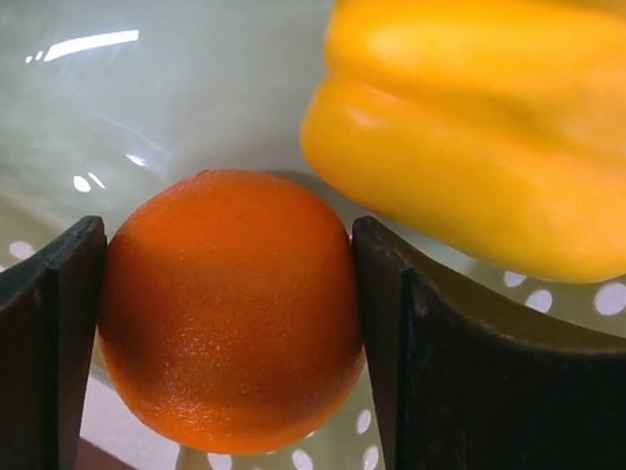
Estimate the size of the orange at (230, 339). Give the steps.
True span: about 6.8 cm
Edge pixels: (213, 171), (242, 453)
Span in the image = sqrt((242 - 213)^2 + (453 - 171)^2) = 283 px
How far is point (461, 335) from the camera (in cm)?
7.4
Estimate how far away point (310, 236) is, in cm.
12.8
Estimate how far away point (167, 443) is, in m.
0.145
